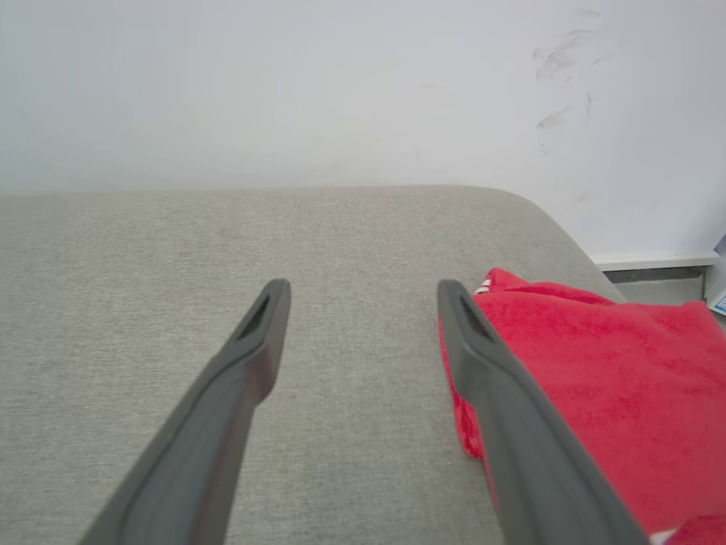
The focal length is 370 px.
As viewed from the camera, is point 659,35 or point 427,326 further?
point 659,35

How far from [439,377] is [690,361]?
15.2 cm

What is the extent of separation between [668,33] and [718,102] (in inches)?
6.73

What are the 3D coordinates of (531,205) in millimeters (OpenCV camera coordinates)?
(197, -78, 434)

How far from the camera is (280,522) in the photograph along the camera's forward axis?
0.567 feet

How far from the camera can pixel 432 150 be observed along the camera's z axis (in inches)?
22.30

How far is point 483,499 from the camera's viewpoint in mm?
187

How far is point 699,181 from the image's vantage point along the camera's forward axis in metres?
0.663

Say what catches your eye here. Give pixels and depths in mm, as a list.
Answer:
- pale wall (253, 91): 484 mm

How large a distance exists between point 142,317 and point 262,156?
35.4 cm

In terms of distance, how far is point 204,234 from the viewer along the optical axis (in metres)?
0.331

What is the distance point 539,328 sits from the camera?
9.50 inches

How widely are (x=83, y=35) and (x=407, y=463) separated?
57.1 centimetres

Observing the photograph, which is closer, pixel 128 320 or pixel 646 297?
pixel 128 320

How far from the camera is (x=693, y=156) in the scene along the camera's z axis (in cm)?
62.5

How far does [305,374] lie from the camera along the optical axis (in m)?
0.228

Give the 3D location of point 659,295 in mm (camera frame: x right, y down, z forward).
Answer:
(631, 49, 782)

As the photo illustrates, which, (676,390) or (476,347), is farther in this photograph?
(676,390)
